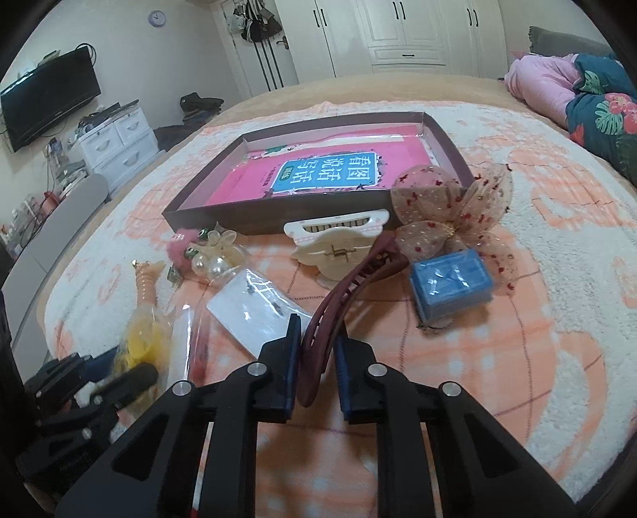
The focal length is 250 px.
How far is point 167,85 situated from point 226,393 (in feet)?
8.679

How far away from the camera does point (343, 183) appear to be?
0.808 ft

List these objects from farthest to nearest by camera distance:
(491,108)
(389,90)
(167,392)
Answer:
(389,90) → (491,108) → (167,392)

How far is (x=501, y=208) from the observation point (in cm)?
12.3

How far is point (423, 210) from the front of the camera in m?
0.142

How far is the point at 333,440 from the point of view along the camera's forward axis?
0.091m

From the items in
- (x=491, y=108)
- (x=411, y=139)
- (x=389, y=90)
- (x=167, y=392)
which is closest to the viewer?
(x=167, y=392)

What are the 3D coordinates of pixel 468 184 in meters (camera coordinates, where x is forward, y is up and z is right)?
(0.161, 0.062, 0.122)

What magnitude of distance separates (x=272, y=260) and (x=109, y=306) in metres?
0.201

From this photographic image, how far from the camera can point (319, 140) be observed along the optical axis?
1.139ft

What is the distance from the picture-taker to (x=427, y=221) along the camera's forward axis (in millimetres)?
143

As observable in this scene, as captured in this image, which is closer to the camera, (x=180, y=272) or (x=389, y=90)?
(x=180, y=272)

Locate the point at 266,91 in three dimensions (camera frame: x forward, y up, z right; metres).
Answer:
(2.650, 2.279, -0.665)

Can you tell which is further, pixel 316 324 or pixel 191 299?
pixel 191 299

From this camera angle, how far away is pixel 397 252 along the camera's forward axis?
0.138 m

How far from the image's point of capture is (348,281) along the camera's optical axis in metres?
0.120

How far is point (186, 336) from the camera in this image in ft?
0.440

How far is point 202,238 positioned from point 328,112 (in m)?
0.432

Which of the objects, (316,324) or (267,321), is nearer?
(316,324)

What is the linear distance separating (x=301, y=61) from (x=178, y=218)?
266.3cm

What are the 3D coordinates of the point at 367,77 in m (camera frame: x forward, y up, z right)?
(1.028, 0.998, 0.279)

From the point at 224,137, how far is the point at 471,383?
0.664 meters

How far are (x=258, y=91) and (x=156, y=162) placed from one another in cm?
283.4

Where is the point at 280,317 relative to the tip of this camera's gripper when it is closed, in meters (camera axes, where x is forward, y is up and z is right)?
(0.006, 0.005, -0.021)

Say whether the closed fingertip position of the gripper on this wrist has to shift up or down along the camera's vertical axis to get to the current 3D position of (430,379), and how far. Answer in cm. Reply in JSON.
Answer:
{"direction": "down", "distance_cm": 2.1}

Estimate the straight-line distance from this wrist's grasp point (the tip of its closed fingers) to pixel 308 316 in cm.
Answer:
0.9

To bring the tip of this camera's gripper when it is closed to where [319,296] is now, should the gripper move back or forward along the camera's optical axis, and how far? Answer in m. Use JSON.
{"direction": "forward", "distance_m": 0.025}
